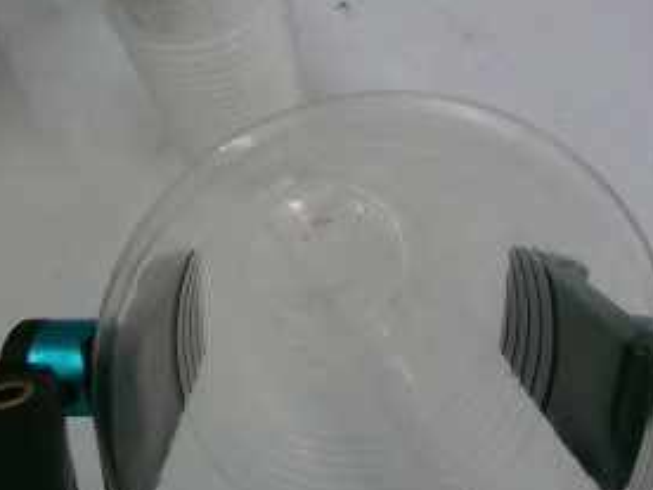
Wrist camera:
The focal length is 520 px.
1. What's the depth of the spot at (524, 110) in this frame? (Unit: millimetres) Just the number.
265
2. Along the viewing direction, how far away is the spot at (533, 48)? (Unit: millimetres) Just the number.
283
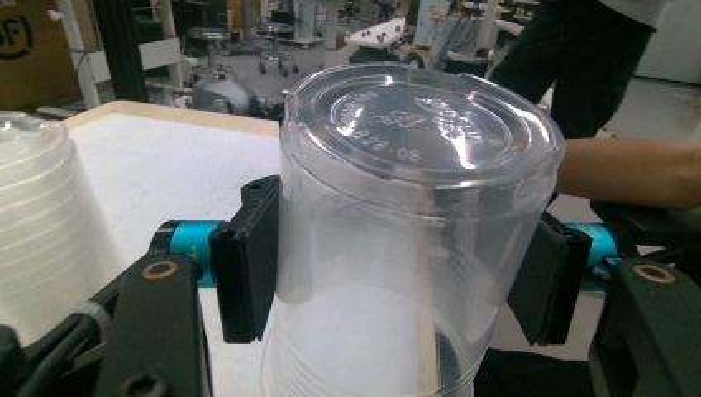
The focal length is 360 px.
3. What's the depth of the spot at (131, 275) in this frame? (Unit: millimetres) Just the number.
67
4. Along the viewing direction, how far away is the spot at (109, 30)? (Unit: millimetres) Just the number.
1163
